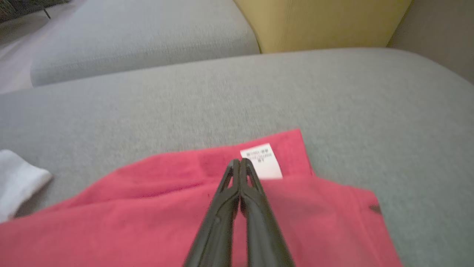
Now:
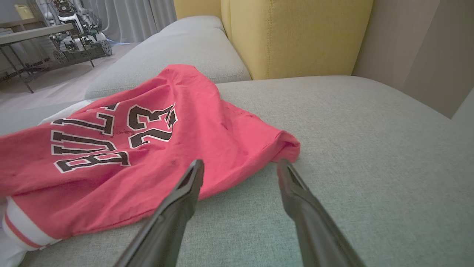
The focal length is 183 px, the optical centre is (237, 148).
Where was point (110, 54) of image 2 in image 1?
[69, 0]
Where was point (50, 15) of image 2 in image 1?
out of view
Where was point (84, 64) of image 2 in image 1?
[37, 14]
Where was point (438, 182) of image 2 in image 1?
out of view
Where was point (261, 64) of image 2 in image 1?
[276, 26]
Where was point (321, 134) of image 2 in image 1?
[417, 188]
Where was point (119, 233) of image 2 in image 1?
out of view
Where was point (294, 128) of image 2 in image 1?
[375, 175]
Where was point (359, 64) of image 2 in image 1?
[401, 31]
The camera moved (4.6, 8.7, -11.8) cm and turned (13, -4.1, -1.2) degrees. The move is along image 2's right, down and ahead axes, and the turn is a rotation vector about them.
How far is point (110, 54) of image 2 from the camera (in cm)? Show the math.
Match in image 1: (69, 0)
Lens distortion: too large to triangulate
Depth ≈ 248.6 cm
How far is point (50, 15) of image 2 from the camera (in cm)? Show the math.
Match in image 1: out of view, so can't triangulate
Depth ≈ 194.6 cm
